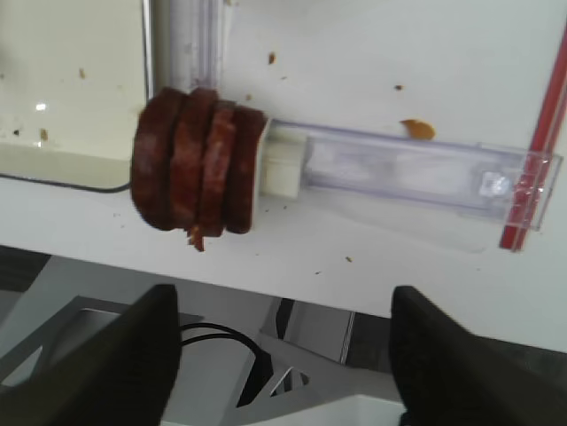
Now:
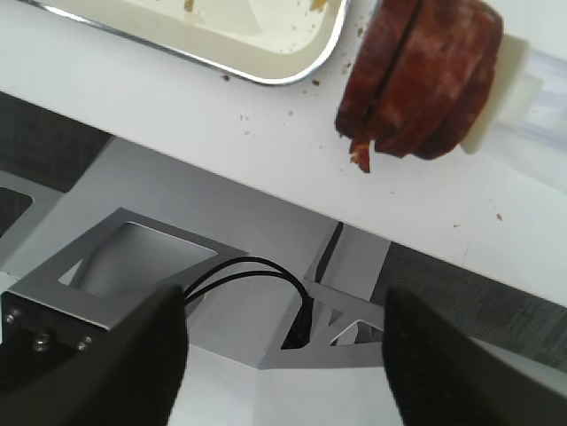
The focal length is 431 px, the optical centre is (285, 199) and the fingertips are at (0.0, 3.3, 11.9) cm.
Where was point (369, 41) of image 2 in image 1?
[134, 165]
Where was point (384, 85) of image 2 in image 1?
[167, 190]
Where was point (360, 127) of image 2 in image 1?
[172, 221]
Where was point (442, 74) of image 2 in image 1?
[205, 176]
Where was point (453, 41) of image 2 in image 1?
[208, 150]
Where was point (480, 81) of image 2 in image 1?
[244, 172]
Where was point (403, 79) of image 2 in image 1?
[178, 184]
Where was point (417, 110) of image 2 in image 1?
[200, 204]
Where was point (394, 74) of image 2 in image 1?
[171, 182]
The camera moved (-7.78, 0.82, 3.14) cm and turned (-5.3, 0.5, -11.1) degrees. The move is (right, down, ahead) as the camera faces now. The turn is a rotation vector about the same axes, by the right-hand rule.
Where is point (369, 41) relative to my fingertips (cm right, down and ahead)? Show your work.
In image 1: (134, 165)
Lens distortion: small
Without the rotation = (134, 165) rotated by (5.3, -0.5, 11.1) degrees = (141, 95)
Disparity in x = 141 − 369 = -228 px
Pixels from centre = 141 − 285 = -144 px
Depth = (focal length × move right − pixels from centre × move ahead) ÷ disparity = (431 × (-7.78) − (-144) × 3.14) ÷ (-228) = (-3353.18 − (-452.16)) ÷ (-228) = -2901.02 ÷ (-228) = 12.7 cm
Right of the camera = (x − centre x) × depth ÷ focal length = (369 − 285) × 12.7 ÷ 431 = 2.5 cm
Down from the camera = (y − centre y) × depth ÷ focal length = (41 − 199) × 12.7 ÷ 431 = -4.7 cm
Offset = (right, down, depth) − fingertips = (2.5, -4.7, 12.7) − (0.0, 3.3, 11.9) = (2.5, -8.0, 0.8) cm
Between the fingers? no
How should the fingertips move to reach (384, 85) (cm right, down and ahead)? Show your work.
In image 1: (167, 190)
Lens distortion: small
Without the rotation = (167, 190) rotated by (5.3, -0.5, 11.1) degrees = (170, 127)
Disparity in x = 170 − 384 = -214 px
Pixels from centre = 170 − 285 = -115 px
Depth = (focal length × move right − pixels from centre × move ahead) ÷ disparity = (431 × (-7.78) − (-115) × 3.14) ÷ (-214) = (-3353.18 − (-361.1)) ÷ (-214) = -2992.08 ÷ (-214) = 14.0 cm
Right of the camera = (x − centre x) × depth ÷ focal length = (384 − 285) × 14.0 ÷ 431 = 3.2 cm
Down from the camera = (y − centre y) × depth ÷ focal length = (85 − 199) × 14.0 ÷ 431 = -3.7 cm
Offset = (right, down, depth) − fingertips = (3.2, -3.7, 14.0) − (0.0, 3.3, 11.9) = (3.2, -7.0, 2.1) cm
Between the fingers? no
